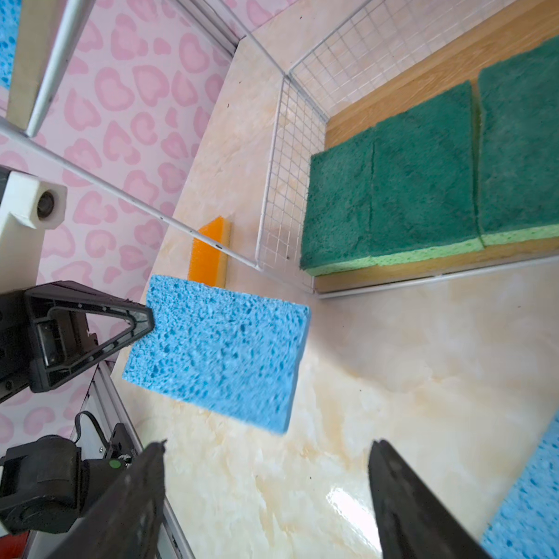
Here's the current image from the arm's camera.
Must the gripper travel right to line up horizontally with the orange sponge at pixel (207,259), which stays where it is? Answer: no
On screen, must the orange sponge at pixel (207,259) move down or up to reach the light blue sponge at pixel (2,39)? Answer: up
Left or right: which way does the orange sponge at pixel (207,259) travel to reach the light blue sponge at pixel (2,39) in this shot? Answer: left
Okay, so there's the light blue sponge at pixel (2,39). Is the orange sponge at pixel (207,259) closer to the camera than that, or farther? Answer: farther
